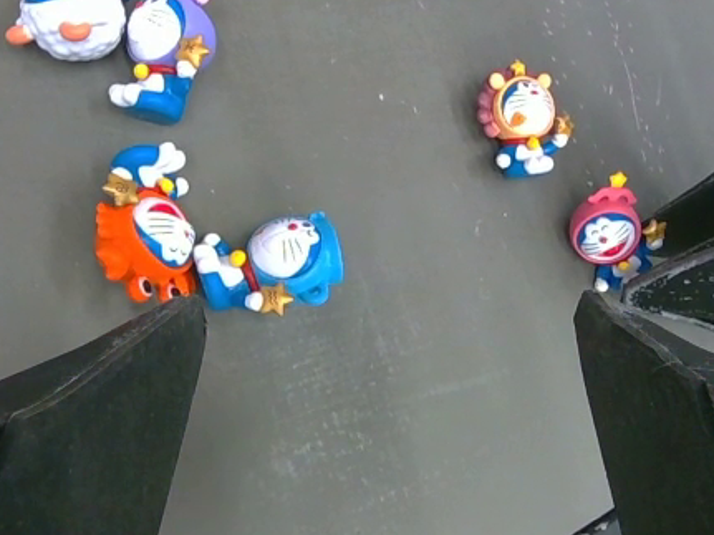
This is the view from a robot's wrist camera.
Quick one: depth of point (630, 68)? 32.9 centimetres
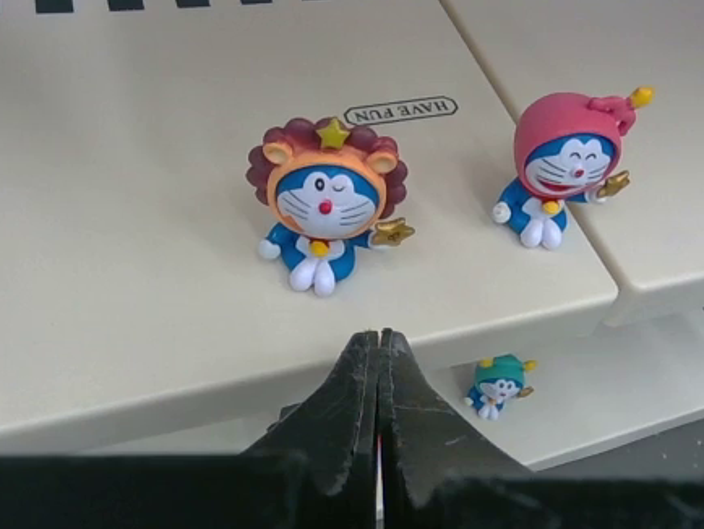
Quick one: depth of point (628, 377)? 40.6 centimetres
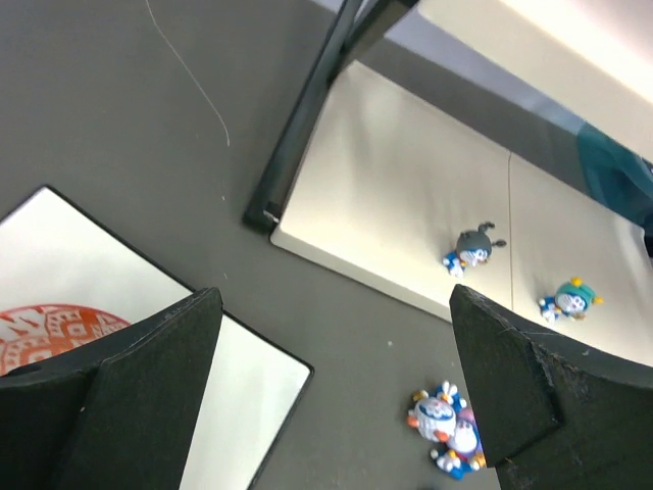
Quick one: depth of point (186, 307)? 12.1 centimetres
